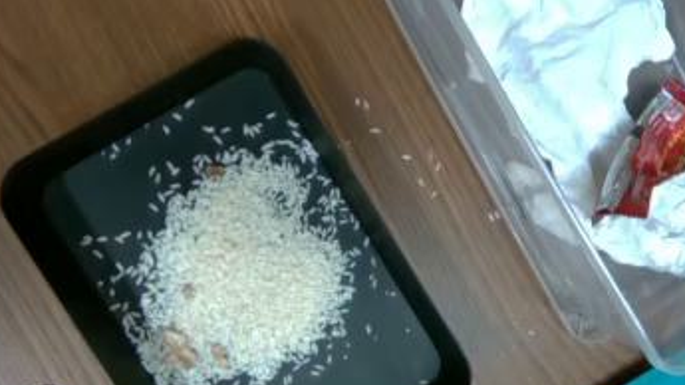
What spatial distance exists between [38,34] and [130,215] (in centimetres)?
12.8

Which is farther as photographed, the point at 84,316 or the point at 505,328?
the point at 505,328

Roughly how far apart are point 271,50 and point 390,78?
8.3 centimetres

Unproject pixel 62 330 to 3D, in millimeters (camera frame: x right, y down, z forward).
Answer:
(-176, 87, 419)

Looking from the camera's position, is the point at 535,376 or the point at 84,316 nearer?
the point at 84,316

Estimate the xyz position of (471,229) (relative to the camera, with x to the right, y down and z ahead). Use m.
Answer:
(0.091, 0.026, 0.449)

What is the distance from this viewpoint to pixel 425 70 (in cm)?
44.8

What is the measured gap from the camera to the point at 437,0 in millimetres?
388

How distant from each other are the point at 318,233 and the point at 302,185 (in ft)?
0.110

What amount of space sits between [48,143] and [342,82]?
0.192 m

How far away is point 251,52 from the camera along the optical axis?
17.03 inches

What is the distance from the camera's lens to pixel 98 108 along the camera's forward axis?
0.426 m

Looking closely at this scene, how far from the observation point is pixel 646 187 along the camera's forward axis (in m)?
0.400

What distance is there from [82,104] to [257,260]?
0.150 metres

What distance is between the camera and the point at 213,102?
0.431 metres

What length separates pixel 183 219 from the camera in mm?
427

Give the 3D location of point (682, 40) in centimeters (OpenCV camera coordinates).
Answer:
(24.9, -11.2, 45.5)

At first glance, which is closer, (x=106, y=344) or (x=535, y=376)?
(x=106, y=344)

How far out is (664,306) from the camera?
451 mm

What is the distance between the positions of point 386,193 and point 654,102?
0.651ft

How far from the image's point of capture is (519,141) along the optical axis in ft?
1.212
